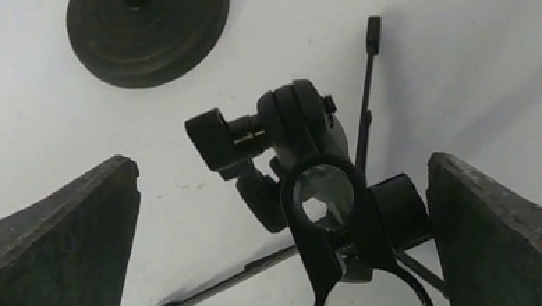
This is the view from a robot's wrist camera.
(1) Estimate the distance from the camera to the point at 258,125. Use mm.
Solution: 157
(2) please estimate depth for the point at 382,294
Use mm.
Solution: 317
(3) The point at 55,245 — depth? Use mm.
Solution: 97
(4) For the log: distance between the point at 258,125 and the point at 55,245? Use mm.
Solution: 71
